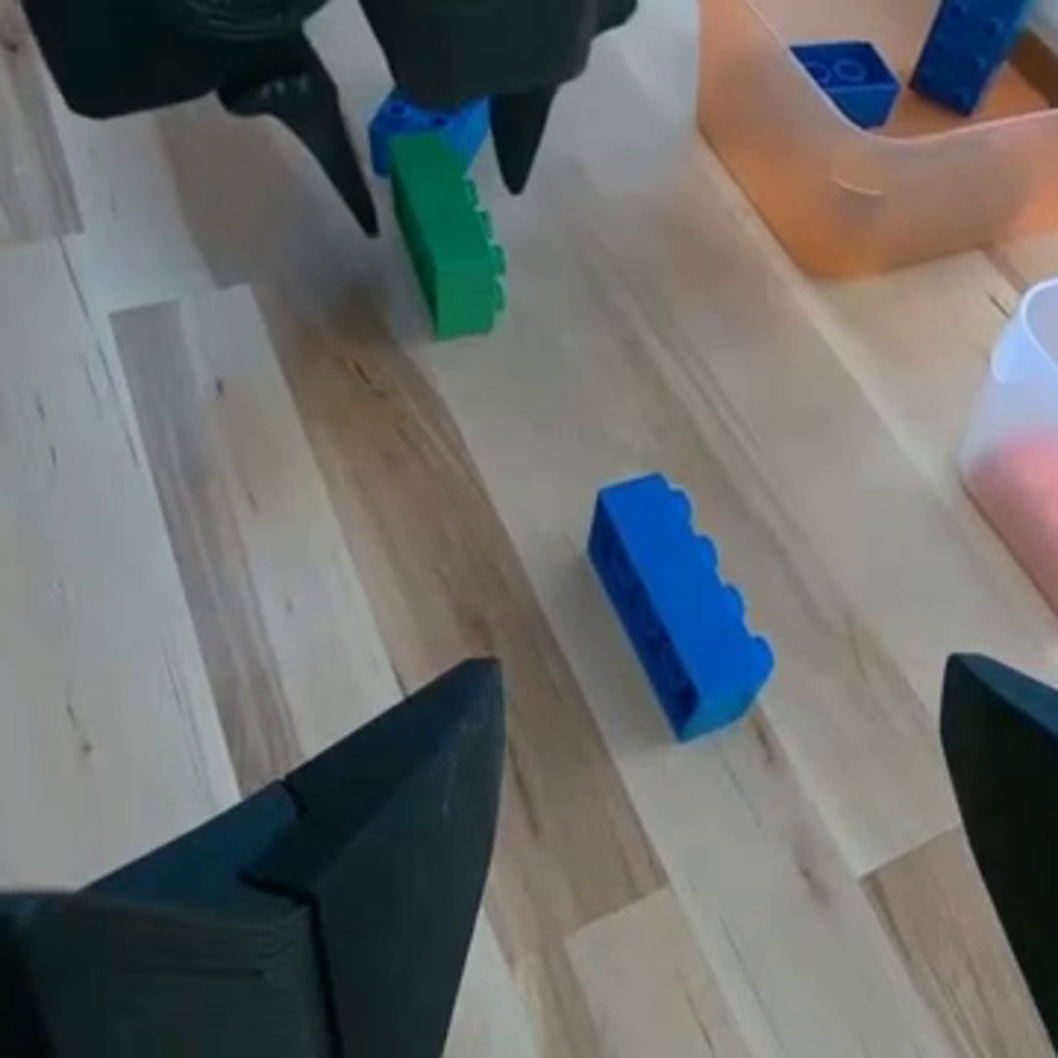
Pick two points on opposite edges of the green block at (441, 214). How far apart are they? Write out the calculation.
True size ≈ 7.1 cm
Opposite edges: (412, 134), (483, 330)
Apparent size = √((483 − 412)² + (330 − 134)²) = 208 px
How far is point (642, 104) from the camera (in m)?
0.393
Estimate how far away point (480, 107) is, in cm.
35.7
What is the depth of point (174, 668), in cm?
24.3
